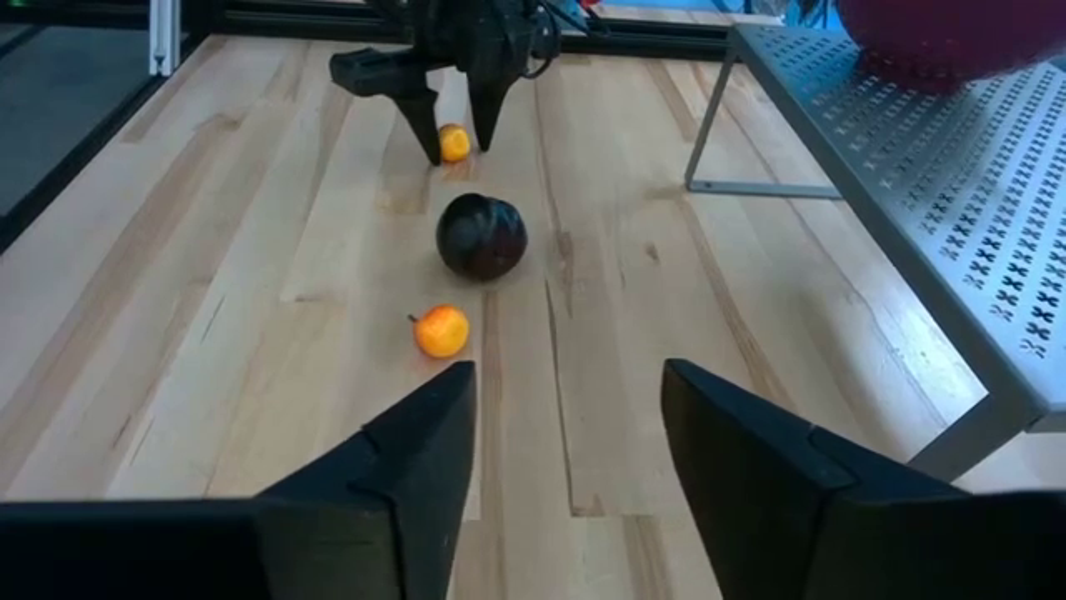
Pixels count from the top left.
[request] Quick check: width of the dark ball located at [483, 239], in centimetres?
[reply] 5.8 cm
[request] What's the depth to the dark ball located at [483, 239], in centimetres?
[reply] 34.2 cm
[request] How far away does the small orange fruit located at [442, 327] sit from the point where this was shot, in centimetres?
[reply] 31.5 cm
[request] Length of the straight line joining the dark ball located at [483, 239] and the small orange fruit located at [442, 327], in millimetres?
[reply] 64 mm
